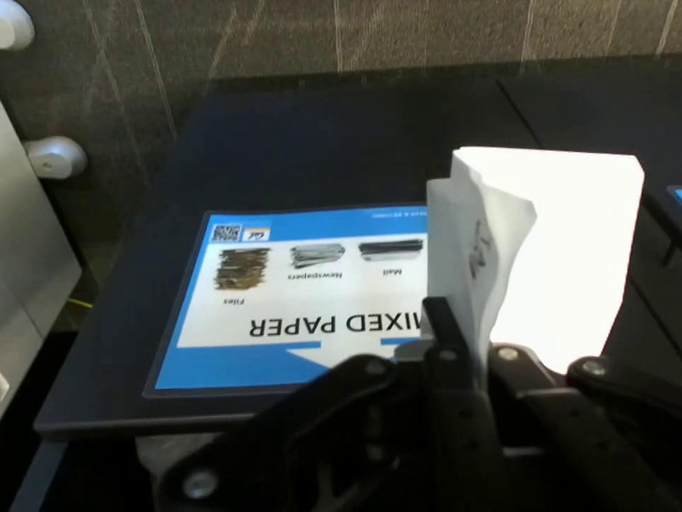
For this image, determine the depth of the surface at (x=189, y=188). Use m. about 0.579 metres
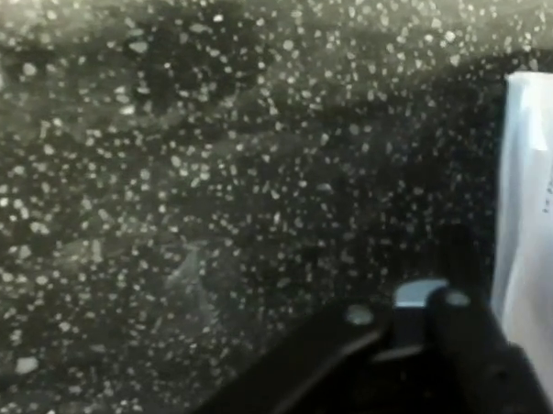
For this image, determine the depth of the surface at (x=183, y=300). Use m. about 0.189 metres
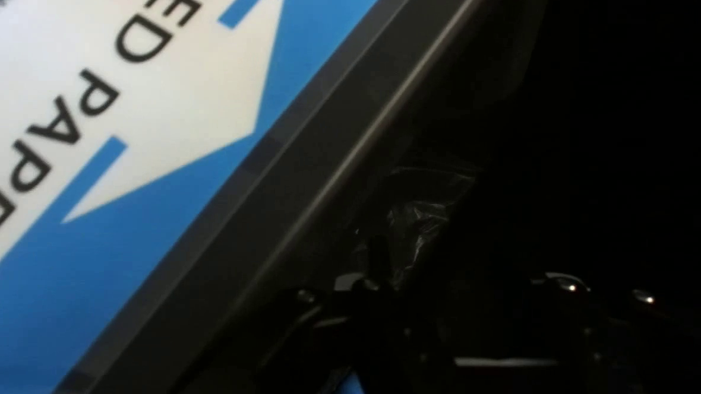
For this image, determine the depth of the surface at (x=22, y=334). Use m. about 0.108 metres
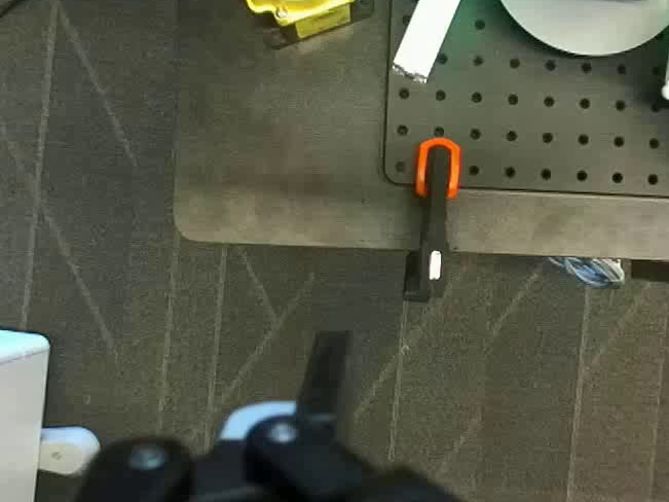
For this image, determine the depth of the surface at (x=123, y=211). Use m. about 1.290 metres
